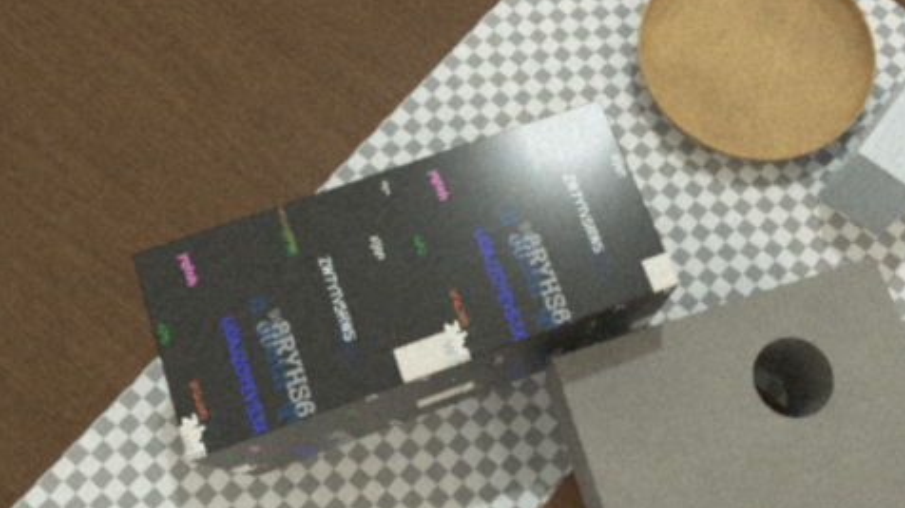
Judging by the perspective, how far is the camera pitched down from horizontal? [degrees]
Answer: ~72°
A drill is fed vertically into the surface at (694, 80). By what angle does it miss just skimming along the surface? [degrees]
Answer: ~90°
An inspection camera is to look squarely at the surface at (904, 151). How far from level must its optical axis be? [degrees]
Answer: ~90°
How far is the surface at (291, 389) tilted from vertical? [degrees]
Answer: ~90°
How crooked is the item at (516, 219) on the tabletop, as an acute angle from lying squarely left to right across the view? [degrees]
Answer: ~19°
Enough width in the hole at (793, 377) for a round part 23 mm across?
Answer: Yes
